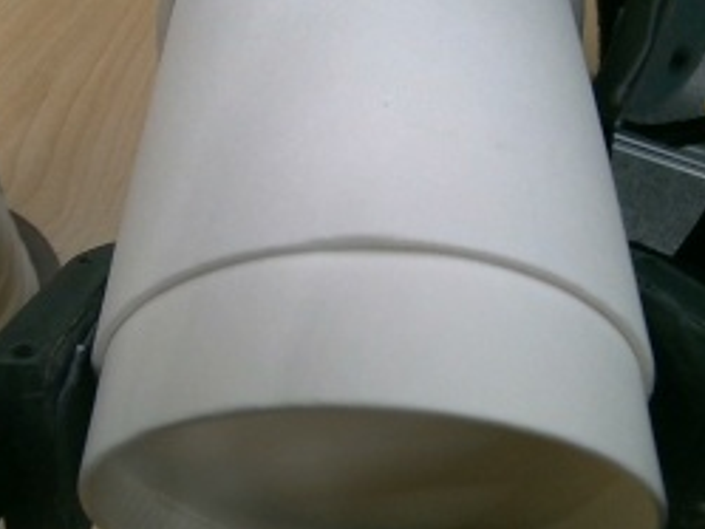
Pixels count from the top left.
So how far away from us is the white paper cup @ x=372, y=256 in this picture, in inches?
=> 2.1 inches
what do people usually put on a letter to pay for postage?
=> a stamp
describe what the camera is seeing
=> A close-up of a smooth white, hollow, round-sided object with a raised ridge and an open end, between dark gripper fingers above a light wood-look surface.
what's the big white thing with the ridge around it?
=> a hollow cup-like cylinder
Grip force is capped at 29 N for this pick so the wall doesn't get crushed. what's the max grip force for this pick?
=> 29 N
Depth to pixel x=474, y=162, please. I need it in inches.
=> 2.3 inches
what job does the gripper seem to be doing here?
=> gripping or handling a cup-like object
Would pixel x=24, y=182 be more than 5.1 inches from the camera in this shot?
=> yes
